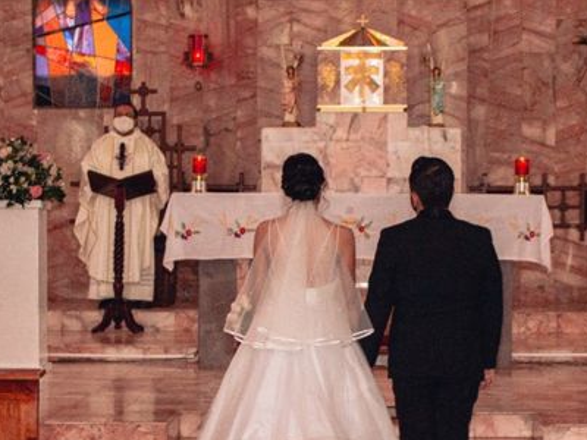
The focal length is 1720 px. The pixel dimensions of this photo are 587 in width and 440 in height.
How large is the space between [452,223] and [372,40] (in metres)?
6.78

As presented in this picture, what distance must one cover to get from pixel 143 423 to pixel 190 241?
88.4 inches

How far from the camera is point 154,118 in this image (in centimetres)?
1620

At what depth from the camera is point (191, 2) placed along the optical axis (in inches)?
635

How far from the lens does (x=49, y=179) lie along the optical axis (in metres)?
11.6

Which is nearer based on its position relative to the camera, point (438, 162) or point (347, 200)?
point (438, 162)

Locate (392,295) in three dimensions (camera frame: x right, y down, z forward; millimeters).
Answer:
(393, 300, 6810)

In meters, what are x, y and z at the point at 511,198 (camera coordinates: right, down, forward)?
(1.45, -0.14, 11.37)

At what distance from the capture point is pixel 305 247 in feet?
22.9

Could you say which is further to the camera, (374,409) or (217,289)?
(217,289)

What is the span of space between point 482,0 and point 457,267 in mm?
9585

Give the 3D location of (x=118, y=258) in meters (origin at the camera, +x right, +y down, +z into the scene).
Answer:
(-1.41, 0.31, 13.87)

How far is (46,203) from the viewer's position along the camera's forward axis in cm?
1171

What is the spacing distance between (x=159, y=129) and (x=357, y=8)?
215 centimetres

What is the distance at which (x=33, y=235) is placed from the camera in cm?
1154

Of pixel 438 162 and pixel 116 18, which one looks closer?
pixel 438 162

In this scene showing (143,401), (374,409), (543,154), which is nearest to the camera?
(374,409)

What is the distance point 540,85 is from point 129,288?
438 centimetres

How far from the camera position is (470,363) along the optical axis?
678cm

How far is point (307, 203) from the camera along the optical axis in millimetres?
7005

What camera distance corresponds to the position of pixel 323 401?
6.76 m

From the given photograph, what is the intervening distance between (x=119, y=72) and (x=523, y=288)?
434cm

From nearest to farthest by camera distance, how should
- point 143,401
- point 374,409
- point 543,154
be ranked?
1. point 374,409
2. point 143,401
3. point 543,154
